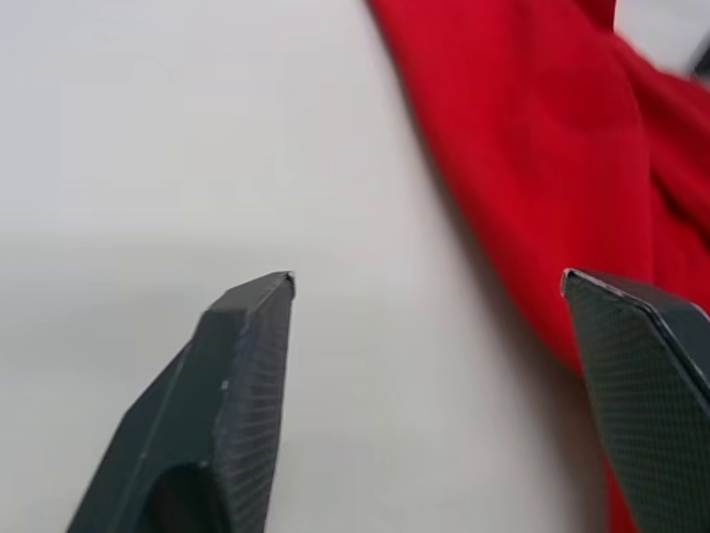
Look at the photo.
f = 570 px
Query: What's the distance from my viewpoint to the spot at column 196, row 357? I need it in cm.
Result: around 6.8 cm
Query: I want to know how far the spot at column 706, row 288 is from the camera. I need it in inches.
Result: around 6.2 in
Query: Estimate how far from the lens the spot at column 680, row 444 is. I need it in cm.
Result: around 6.4 cm
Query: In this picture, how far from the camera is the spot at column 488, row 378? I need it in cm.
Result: around 13.9 cm
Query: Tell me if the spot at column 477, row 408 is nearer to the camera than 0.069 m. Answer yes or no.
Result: no
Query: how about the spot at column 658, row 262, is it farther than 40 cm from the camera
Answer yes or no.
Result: no
